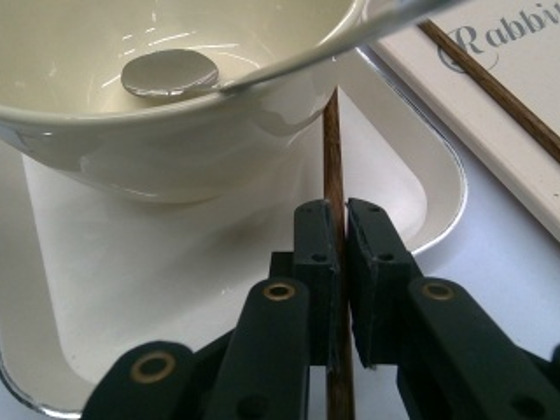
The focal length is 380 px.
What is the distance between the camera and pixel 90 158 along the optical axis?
85 mm

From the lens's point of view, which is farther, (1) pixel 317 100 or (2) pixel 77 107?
(2) pixel 77 107

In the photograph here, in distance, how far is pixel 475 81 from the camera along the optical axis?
0.167 metres

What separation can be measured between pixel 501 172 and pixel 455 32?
3.60 inches

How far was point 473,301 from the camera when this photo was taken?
65 millimetres

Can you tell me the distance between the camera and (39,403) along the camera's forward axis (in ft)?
0.311

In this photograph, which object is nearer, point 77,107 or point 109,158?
point 109,158

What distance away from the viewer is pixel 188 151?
0.281ft

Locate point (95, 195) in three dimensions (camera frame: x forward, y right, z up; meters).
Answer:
(0.144, -0.069, 0.006)

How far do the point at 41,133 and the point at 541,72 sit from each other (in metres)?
0.198

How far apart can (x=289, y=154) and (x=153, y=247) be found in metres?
0.061

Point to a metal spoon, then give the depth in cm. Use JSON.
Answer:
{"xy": [167, 72], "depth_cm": 15.0}

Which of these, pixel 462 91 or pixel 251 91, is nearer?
pixel 251 91

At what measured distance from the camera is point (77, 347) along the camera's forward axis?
0.116 m

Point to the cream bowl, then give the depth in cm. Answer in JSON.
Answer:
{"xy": [146, 146], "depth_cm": 8.1}

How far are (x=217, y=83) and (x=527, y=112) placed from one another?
0.128 metres

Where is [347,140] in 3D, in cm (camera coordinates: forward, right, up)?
(15.3, 2.8, 2.8)

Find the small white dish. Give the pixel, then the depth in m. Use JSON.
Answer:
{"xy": [4, 263], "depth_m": 0.118}

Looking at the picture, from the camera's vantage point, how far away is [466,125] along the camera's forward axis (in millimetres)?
153

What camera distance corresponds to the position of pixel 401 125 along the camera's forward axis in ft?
0.476
